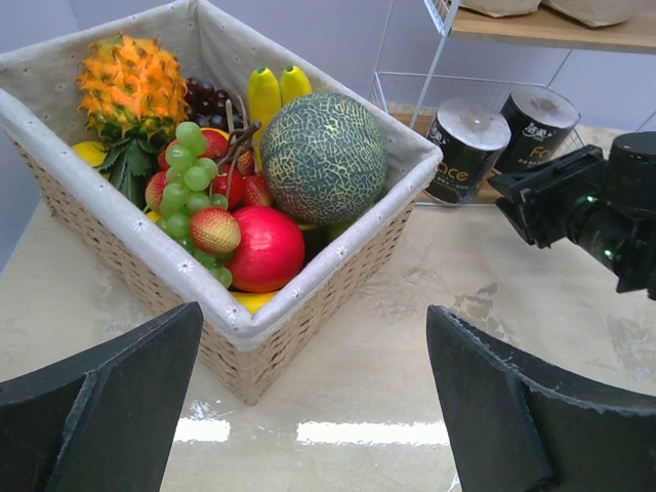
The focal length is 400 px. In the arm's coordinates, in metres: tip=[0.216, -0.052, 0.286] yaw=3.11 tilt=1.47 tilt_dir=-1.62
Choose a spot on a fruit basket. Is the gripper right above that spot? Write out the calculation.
Fruit basket: at (249, 347)
Going straight down, the gripper lands at: (285, 448)
Offset right in the picture: about -0.031 m
Offset up in the picture: about 0.035 m
Picture right, in the arm's axes = (cos(yaw), sin(yaw)) = (cos(3.11), sin(3.11)) = (-1.000, 0.032)
Picture up, in the arm's axes = (-sin(yaw), cos(yaw)) = (-0.032, -1.000)
Move = offset right * picture right + offset up * picture up = -0.031 * (-1.000, 0.032) + 0.035 * (-0.032, -1.000) = (0.030, -0.036) m
Goal = tip + move = (0.216, -0.052) + (0.030, -0.036) = (0.246, -0.088) m
Length of the move = sqrt(0.030^2 + (-0.036)^2) = 0.047 m
Lined up (within 0.02 m)? 0.047 >= 0.02, so no
